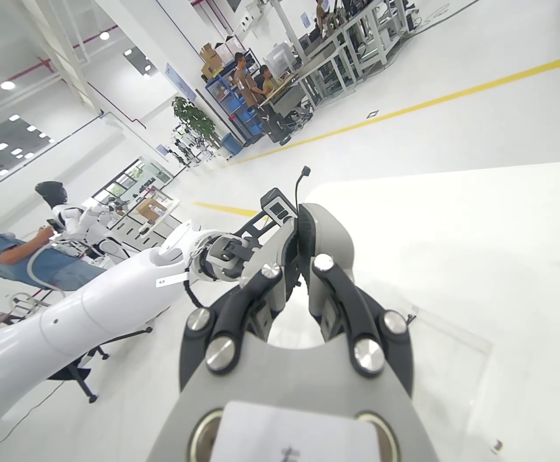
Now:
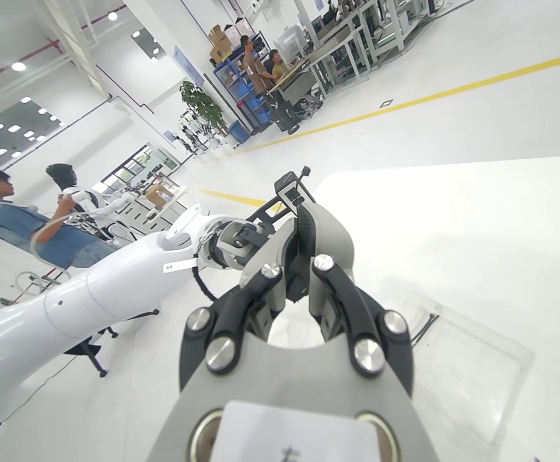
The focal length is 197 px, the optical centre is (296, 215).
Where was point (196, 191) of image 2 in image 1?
[190, 204]
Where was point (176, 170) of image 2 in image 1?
[169, 183]
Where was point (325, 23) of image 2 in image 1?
[312, 40]
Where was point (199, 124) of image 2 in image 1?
[192, 137]
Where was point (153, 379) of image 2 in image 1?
[147, 400]
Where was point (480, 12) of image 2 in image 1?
[456, 28]
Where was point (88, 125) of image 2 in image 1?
[79, 141]
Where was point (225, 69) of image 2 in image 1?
[217, 84]
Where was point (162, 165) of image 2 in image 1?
[155, 179]
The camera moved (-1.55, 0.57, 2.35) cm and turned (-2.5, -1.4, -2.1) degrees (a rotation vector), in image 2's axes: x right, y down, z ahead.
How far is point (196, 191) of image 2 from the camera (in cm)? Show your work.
In image 1: (190, 204)
Lens distortion: small
With the camera's turn undone = (190, 204) rotated by (2.5, 1.4, 2.1) degrees = (196, 192)
Shift in y = 192 − 191 = 1 px, too small to triangulate
Depth ≈ 442.4 cm
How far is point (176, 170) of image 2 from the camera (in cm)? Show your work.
In image 1: (169, 183)
Lens distortion: small
With the camera's turn undone = (169, 183) rotated by (2.5, 1.4, 2.1) degrees = (176, 170)
Shift in x = 176 − 176 = 0 px, too small to triangulate
Depth ≈ 610.2 cm
